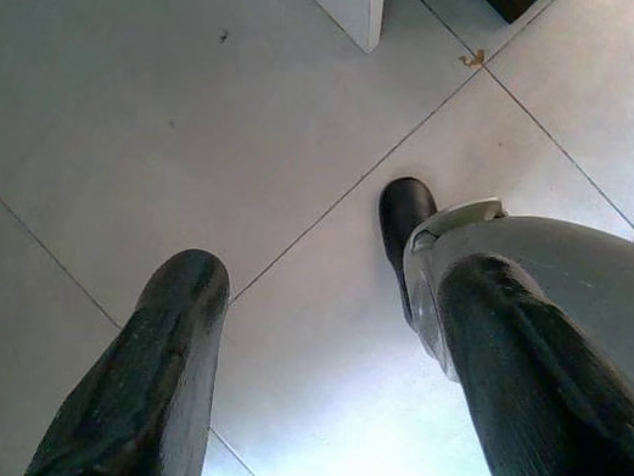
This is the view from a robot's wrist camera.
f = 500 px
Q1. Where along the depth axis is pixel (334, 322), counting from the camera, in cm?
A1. 63.1 cm

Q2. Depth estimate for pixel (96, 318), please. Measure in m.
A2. 0.658 m

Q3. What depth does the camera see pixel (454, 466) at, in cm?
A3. 64.1 cm

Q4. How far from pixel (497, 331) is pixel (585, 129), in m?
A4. 0.615 m

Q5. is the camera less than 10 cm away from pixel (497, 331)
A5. yes

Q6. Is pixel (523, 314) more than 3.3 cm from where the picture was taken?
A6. yes

